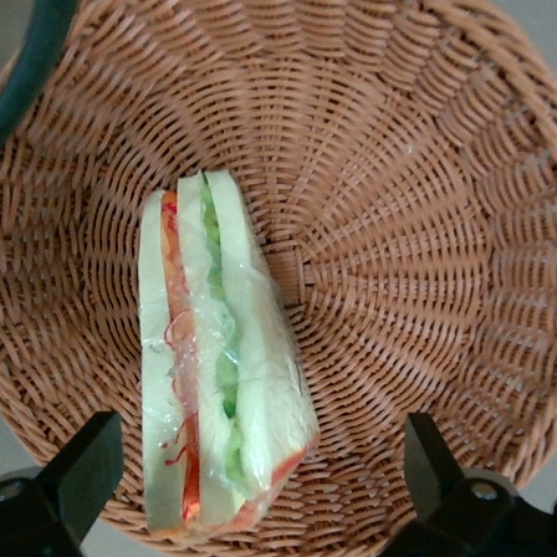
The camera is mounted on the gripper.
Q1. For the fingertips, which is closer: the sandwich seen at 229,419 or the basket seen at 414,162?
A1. The nearer one: the sandwich.

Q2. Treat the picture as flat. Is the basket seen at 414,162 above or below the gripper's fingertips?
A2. The basket seen at 414,162 appears above the gripper's fingertips in the picture.

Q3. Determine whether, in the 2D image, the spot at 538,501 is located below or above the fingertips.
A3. The spot at 538,501 appears below the fingertips in the 2D image.

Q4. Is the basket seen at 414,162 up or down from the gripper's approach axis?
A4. Go up.

